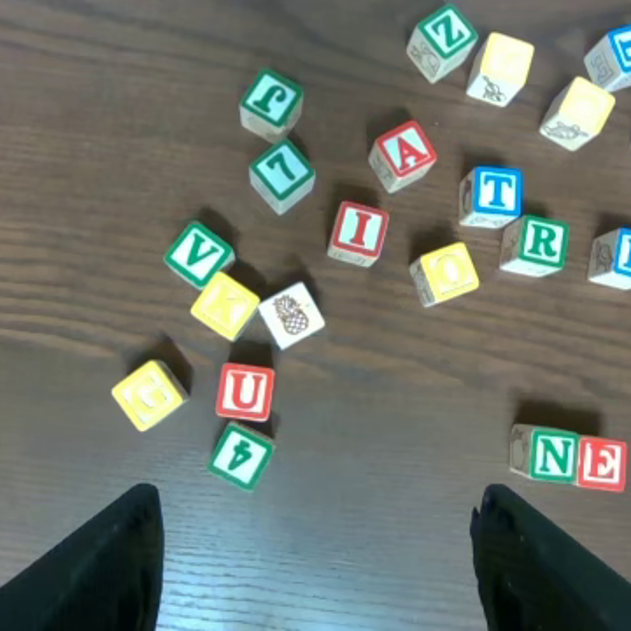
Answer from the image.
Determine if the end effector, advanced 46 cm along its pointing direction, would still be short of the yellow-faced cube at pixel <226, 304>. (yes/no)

no

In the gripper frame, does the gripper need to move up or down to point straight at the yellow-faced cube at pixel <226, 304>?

Go down.

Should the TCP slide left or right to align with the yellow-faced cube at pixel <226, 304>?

Left, I think.

